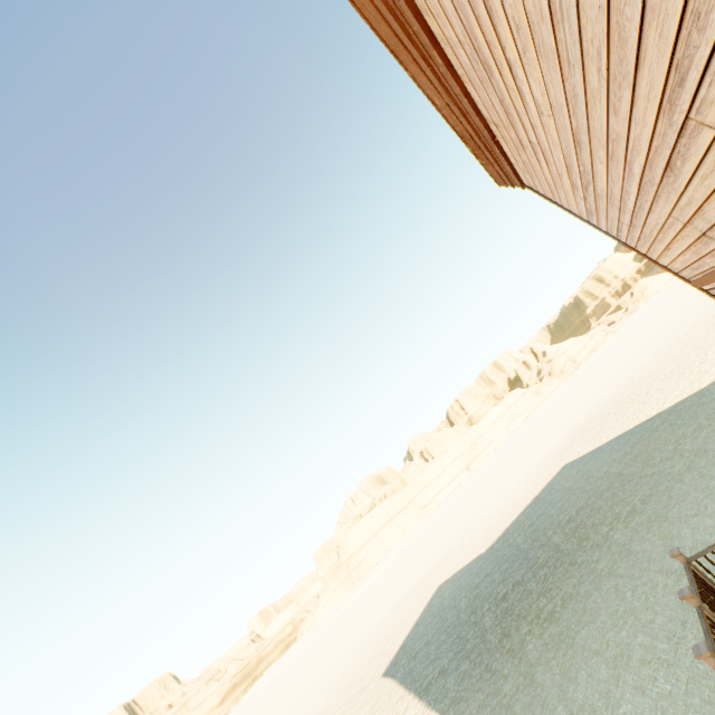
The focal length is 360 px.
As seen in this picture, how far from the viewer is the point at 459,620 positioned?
13.8 meters

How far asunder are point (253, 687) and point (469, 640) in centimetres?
8038

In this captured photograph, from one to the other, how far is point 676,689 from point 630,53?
301 inches

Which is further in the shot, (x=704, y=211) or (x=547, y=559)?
(x=547, y=559)

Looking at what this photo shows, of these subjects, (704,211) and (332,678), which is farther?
(332,678)

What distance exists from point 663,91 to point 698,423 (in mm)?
13667

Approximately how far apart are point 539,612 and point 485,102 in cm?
1177

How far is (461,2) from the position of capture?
2299 millimetres

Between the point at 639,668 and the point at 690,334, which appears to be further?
the point at 690,334

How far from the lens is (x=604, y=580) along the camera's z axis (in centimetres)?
846

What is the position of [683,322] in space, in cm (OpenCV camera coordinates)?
(2595, -280, 2848)

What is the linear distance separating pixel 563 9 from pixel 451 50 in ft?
5.24

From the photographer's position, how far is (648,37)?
160cm

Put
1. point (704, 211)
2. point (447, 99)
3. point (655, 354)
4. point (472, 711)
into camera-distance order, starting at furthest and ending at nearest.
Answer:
point (655, 354), point (472, 711), point (447, 99), point (704, 211)

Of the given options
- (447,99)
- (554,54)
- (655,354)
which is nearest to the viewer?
(554,54)

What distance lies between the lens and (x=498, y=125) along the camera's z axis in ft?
13.7

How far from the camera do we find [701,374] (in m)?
14.9

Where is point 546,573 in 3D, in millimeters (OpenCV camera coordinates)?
(5922, 6760, 11180)

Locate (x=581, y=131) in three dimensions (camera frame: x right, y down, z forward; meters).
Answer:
(1.83, -1.85, 2.92)

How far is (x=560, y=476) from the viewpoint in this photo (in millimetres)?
19562

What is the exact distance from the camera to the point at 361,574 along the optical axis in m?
71.4

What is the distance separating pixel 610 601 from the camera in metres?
7.68

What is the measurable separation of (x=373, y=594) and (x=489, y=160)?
5015 centimetres
